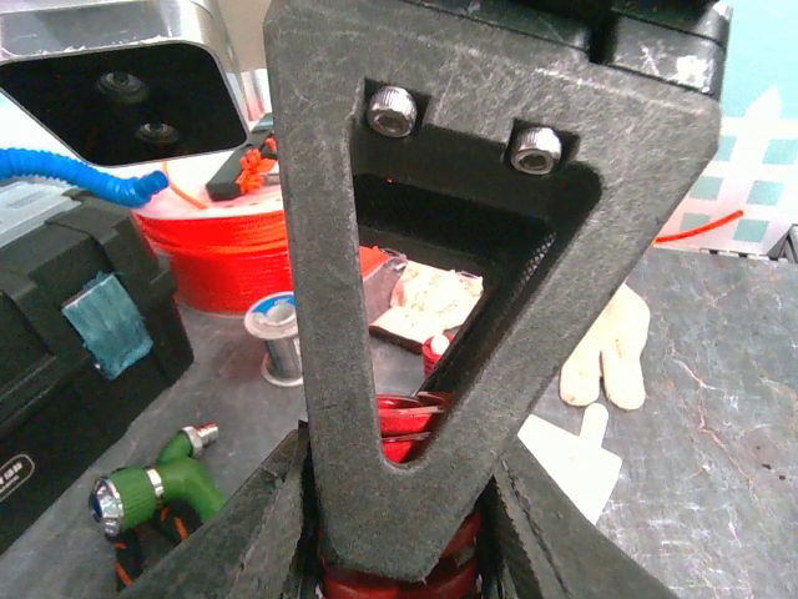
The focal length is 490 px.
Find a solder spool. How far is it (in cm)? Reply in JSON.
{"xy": [269, 321], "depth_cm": 44.6}
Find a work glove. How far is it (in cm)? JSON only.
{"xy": [607, 352], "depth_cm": 44.9}
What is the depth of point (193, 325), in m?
0.562
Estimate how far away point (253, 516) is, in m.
0.065
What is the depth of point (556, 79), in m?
0.062
